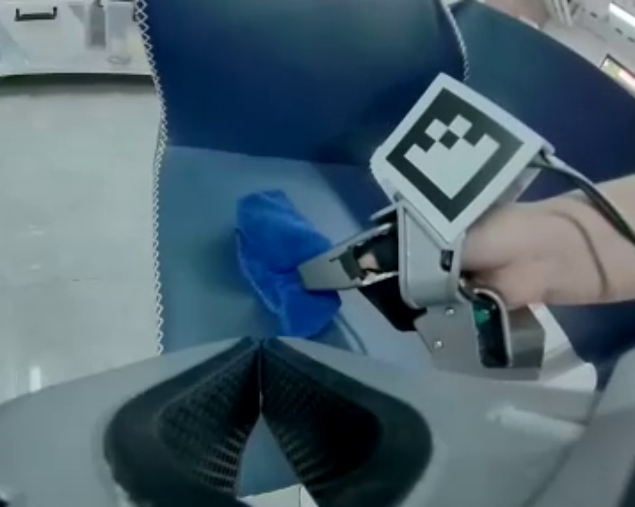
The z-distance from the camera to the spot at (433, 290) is 14.1 cm.
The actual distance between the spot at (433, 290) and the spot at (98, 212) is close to 86.5 cm.
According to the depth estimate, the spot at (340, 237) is 36.3 cm from the camera.
